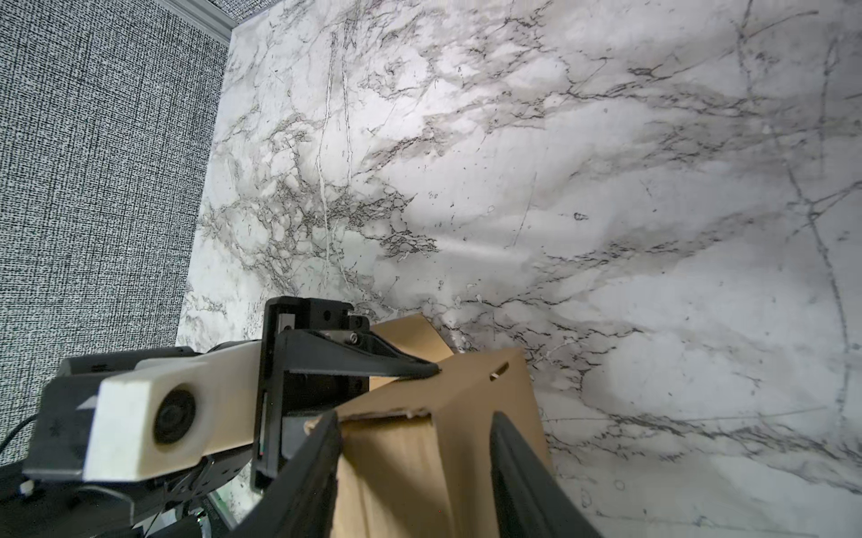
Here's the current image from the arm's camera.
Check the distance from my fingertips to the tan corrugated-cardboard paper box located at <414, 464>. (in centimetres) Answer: 1.2 cm in a straight line.
